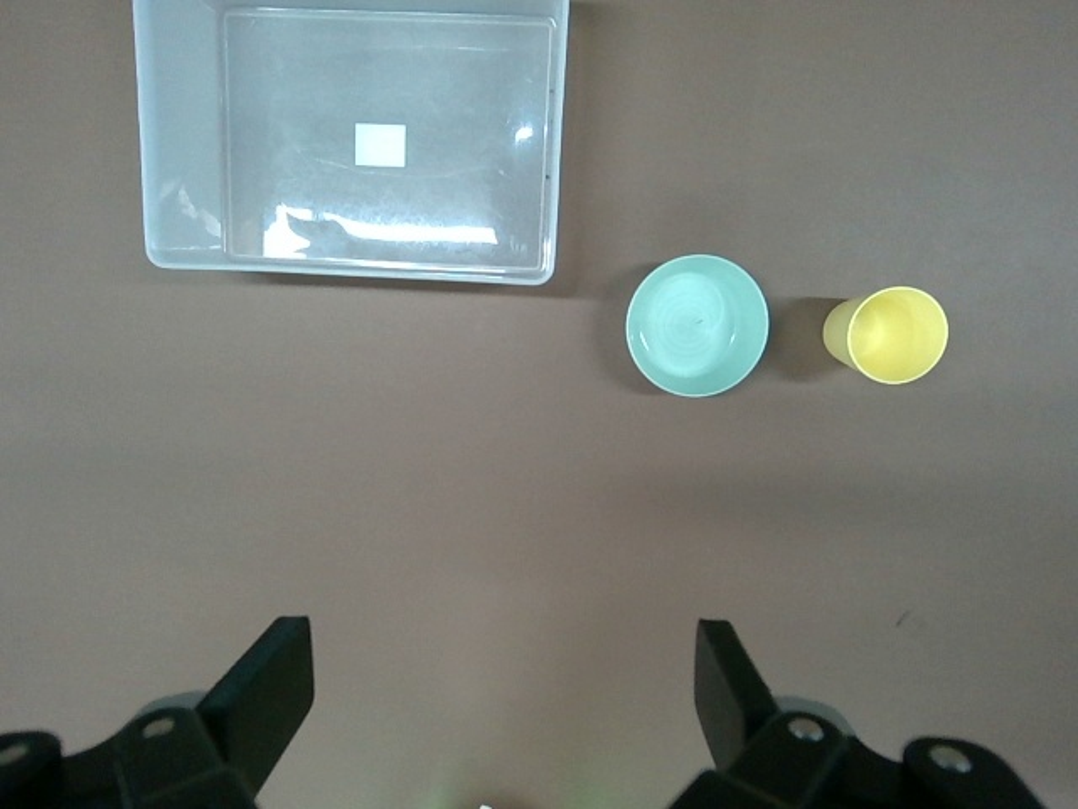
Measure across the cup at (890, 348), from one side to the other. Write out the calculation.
Actual size: about 8.0 cm
Edge pixels: (874, 293), (901, 384)
Apparent size = sqrt((901 - 874)^2 + (384 - 293)^2) = 95 px
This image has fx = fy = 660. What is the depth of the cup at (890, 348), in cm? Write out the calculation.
Depth = focal length * actual size / apparent size = 660 * 8.0 / 95 = 55.6 cm
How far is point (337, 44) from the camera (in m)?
0.56
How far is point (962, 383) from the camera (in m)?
0.59
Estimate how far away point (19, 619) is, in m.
0.67
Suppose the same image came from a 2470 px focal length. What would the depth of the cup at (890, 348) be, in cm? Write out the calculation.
Depth = focal length * actual size / apparent size = 2470 * 8.0 / 95 = 208.0 cm
